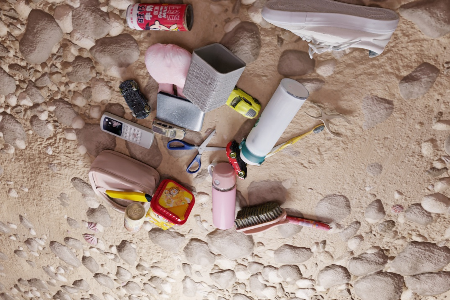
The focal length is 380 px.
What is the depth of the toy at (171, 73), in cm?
87.2
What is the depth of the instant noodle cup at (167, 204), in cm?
110.6
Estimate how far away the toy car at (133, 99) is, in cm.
95.3
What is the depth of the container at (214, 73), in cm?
82.3
